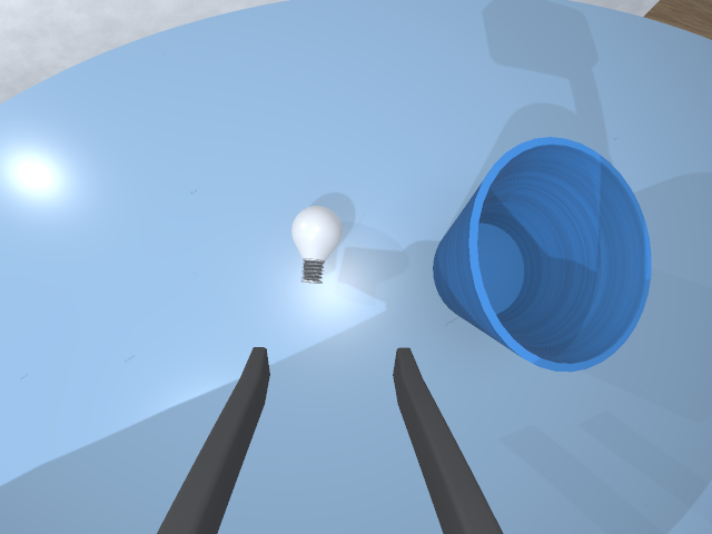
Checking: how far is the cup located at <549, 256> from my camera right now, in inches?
Looks like 7.4 in.
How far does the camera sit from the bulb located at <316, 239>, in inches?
The camera is 7.3 in from the bulb located at <316, 239>.
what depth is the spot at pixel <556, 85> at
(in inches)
Estimated at 9.1 in.
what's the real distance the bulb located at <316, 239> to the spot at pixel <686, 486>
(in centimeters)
Approximately 40.2 cm.
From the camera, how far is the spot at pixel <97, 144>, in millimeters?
208 mm from the camera.
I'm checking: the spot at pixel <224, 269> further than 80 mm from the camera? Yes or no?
Yes.
